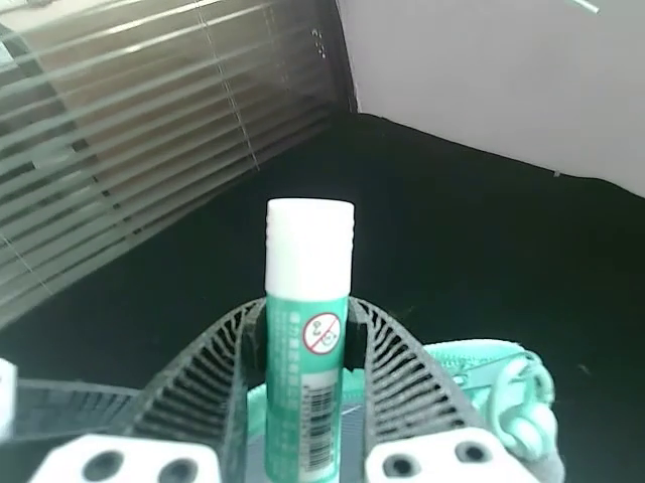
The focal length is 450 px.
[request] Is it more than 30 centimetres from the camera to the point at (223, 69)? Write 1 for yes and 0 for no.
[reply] 1
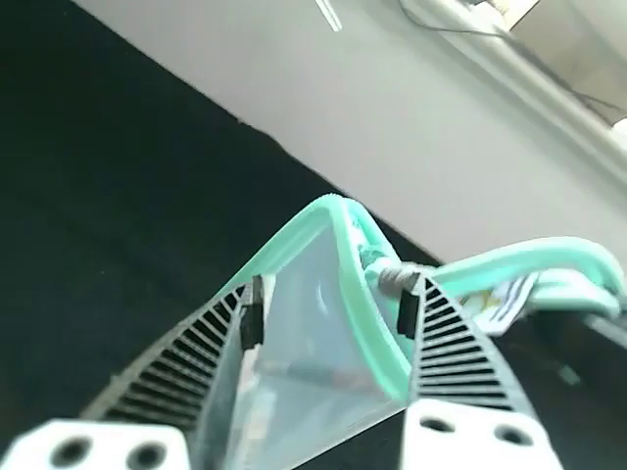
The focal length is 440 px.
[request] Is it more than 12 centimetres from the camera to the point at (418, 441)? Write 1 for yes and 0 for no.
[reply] 0
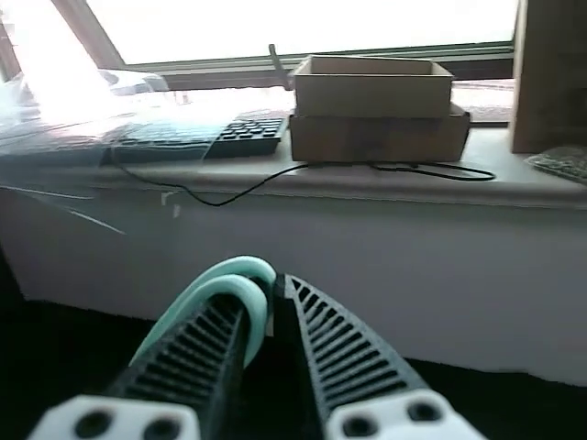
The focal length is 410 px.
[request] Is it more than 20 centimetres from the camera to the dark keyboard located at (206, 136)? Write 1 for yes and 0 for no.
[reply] 1
